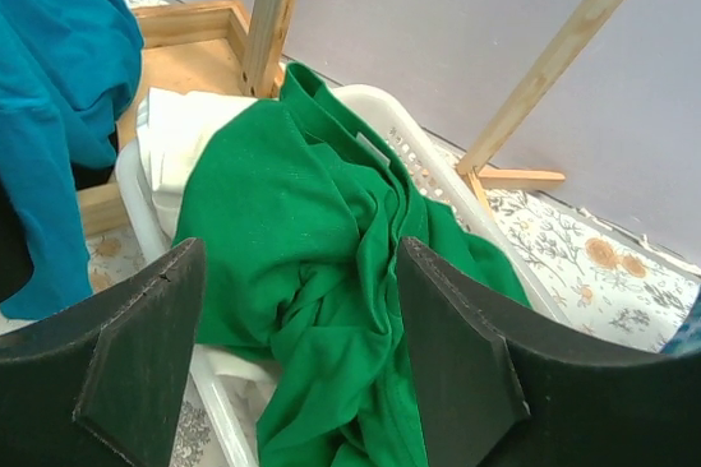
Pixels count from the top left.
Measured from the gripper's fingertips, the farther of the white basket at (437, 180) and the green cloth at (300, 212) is the white basket.
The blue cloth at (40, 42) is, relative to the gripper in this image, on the left.
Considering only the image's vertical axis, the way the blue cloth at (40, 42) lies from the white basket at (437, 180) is up.
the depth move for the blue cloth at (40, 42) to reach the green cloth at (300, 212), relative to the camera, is closer
